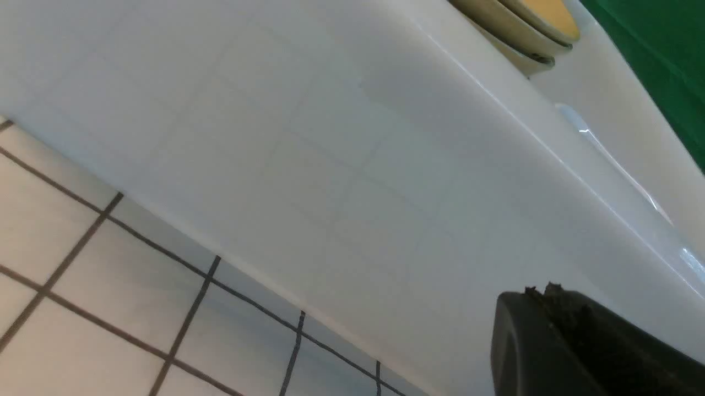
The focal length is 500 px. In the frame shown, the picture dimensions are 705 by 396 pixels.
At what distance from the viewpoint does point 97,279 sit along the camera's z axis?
7.48 inches

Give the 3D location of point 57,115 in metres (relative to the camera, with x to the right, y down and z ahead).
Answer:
(-0.113, -0.034, 0.191)

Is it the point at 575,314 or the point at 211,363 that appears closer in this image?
the point at 575,314

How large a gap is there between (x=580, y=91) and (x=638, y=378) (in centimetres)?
43.3

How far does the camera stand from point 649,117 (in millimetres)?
394

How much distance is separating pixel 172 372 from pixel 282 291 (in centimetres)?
5.8

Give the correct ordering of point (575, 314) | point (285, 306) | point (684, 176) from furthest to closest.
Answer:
point (684, 176) > point (285, 306) > point (575, 314)

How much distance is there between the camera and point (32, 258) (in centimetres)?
17.9

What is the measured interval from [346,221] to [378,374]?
0.105m

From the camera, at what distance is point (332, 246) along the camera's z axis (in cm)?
19.3

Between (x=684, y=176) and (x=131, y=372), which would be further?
(x=684, y=176)

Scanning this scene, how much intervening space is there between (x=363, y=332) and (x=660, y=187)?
248mm

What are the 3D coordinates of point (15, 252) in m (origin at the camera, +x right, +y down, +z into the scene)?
(-0.120, 0.017, 0.177)

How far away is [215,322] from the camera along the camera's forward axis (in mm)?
210

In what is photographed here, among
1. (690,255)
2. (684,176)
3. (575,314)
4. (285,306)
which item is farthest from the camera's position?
(684,176)

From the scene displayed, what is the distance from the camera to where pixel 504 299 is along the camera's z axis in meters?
0.112

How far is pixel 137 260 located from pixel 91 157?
0.046m

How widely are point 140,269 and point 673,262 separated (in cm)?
19.2

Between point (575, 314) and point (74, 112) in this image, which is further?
point (74, 112)

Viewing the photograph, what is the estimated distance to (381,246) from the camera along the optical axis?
183 mm

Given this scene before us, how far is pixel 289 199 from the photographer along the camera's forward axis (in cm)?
18.1

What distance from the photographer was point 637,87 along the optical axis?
1.395 feet

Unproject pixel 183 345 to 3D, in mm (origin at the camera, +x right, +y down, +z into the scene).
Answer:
(-67, 55, 196)
